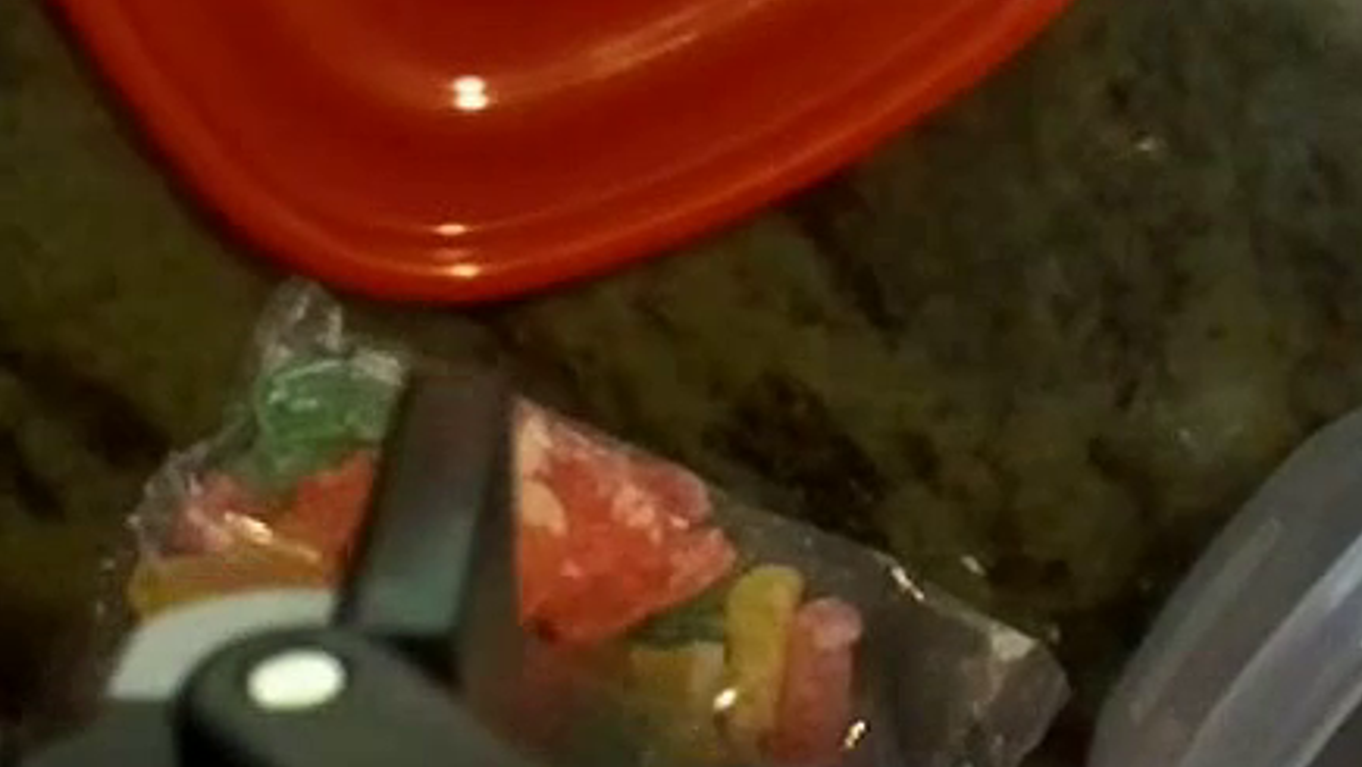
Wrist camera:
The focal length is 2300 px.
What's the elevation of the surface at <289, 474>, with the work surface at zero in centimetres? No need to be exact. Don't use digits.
Two centimetres
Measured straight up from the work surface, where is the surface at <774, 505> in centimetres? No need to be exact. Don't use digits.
Zero centimetres
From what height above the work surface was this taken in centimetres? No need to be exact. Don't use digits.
Thirty-three centimetres
